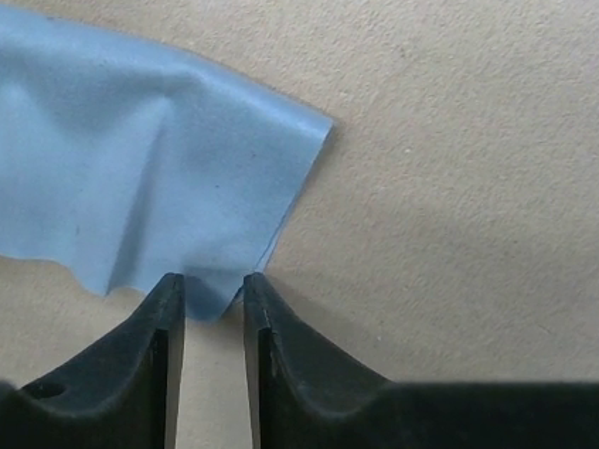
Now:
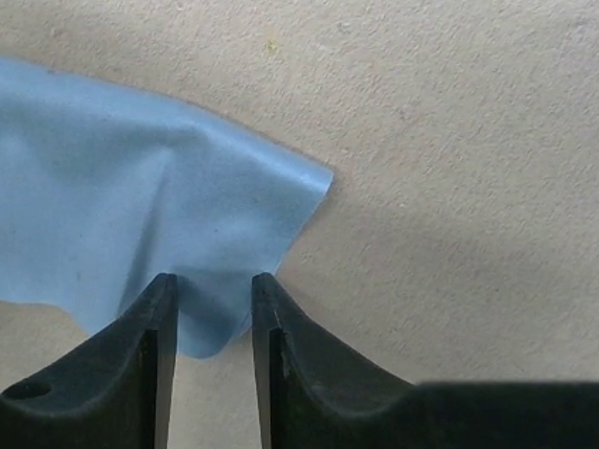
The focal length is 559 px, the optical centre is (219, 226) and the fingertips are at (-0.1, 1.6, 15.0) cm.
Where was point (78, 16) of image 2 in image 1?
out of view
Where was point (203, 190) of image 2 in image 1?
[201, 141]
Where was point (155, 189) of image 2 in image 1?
[152, 139]
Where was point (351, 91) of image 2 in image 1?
[348, 29]
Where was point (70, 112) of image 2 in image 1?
[67, 57]
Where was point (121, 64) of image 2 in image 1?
[114, 15]
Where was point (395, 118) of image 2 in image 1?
[396, 56]
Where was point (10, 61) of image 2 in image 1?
[11, 9]
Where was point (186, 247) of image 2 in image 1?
[185, 204]
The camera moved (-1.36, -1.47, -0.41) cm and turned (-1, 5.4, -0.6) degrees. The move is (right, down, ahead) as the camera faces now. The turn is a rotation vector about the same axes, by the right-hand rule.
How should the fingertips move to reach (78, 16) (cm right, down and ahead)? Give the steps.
In image 1: out of view, so can't triangulate
Depth ≈ 13.4 cm
Right of the camera = (x - centre x) × depth / focal length = (78 - 219) × 13.4 / 559 = -3.4 cm
Down from the camera = (y - centre y) × depth / focal length = (16 - 226) × 13.4 / 559 = -5.0 cm
Offset = (right, down, depth) - fingertips = (-3.4, -5.0, 13.4) - (-0.1, 1.6, 15.0) = (-3.3, -6.6, -1.6) cm
If I closed now, would that point be between the fingertips? no
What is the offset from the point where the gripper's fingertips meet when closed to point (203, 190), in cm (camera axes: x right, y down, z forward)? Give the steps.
In image 1: (201, 141)
Lens distortion: small
Corrected for the turn = (201, 141) rotated by (1, -5.4, 0.6) degrees = (149, 130)
Disparity in y = 130 - 190 = -60 px
Pixels from centre = 130 - 226 = -96 px
Depth = (focal length × move down - pixels from centre × move ahead) / disparity = (559 × (-1.47) - (-96) × (-0.41)) / (-60) = (-821.73 - 39.36) / (-60) = -861.09 / (-60) = 14.4 cm
Right of the camera = (x - centre x) × depth / focal length = (203 - 219) × 14.4 / 559 = -0.4 cm
Down from the camera = (y - centre y) × depth / focal length = (190 - 226) × 14.4 / 559 = -0.9 cm
Offset = (right, down, depth) - fingertips = (-0.4, -0.9, 14.4) - (-0.1, 1.6, 15.0) = (-0.3, -2.5, -0.6) cm
If I closed now, would that point be between the fingertips? no
